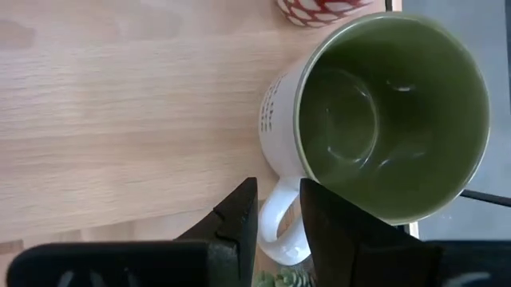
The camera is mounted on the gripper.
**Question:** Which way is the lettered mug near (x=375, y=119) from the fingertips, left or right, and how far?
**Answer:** right: 68 millimeters

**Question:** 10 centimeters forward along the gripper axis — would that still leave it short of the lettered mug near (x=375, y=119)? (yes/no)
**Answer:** no

